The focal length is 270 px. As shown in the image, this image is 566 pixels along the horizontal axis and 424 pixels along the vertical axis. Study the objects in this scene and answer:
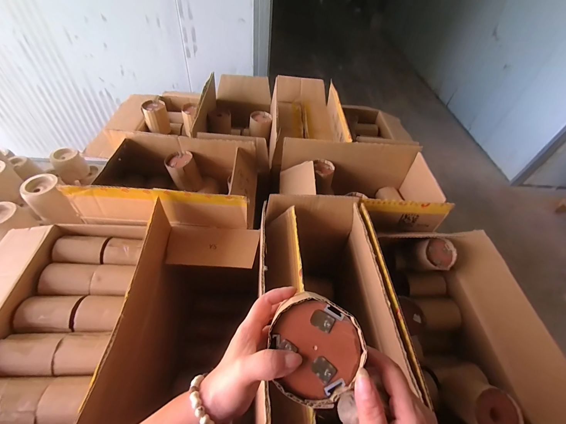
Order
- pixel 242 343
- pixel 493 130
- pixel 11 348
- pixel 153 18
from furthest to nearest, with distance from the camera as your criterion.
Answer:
pixel 493 130, pixel 153 18, pixel 11 348, pixel 242 343

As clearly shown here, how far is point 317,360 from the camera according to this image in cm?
23.4

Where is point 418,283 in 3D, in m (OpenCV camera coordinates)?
(0.375, 0.198, 0.746)

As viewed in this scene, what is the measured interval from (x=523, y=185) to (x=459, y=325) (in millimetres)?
1900

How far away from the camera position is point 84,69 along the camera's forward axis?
1.36 m

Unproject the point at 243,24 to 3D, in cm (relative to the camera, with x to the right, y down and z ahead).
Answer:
(-18.2, -85.4, 122.4)

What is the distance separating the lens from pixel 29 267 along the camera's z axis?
2.083 ft

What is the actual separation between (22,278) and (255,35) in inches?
49.62

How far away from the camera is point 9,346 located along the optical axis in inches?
20.94

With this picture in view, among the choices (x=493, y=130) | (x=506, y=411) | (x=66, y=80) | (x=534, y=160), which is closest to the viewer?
(x=506, y=411)

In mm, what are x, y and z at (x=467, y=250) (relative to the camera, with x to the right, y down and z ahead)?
(479, 101, 696)

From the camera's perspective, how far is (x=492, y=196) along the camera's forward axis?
1.92 meters

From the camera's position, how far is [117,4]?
3.830 feet

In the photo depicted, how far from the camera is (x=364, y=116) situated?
125.9 centimetres

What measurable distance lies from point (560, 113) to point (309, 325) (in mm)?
2407

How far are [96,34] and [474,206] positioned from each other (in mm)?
2343

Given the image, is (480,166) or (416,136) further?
(416,136)

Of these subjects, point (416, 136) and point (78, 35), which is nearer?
point (78, 35)

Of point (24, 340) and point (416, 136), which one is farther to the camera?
point (416, 136)

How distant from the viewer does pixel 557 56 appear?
1.77 meters

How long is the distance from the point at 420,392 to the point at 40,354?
713mm

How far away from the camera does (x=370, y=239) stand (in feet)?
1.98

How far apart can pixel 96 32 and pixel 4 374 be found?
1.39 meters
